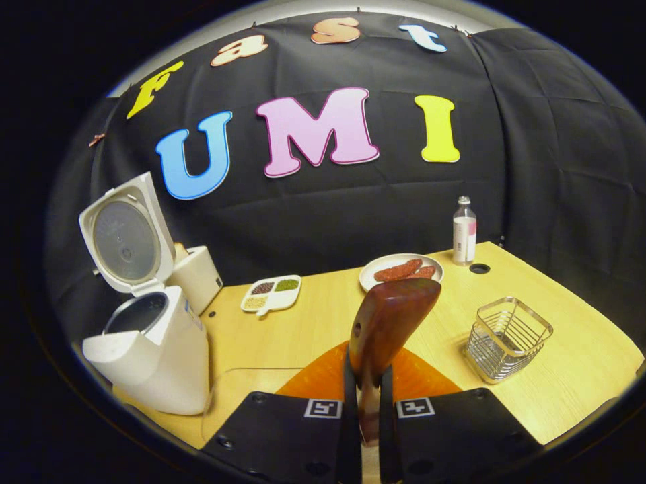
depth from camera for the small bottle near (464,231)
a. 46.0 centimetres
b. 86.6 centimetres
a
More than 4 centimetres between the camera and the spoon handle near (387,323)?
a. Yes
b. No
a
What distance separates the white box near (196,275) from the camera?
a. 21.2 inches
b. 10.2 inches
a
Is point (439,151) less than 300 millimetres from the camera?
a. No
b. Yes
a
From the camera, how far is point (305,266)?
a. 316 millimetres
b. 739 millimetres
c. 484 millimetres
b
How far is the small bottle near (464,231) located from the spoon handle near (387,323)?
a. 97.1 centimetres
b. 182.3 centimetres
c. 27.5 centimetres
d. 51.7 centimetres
d
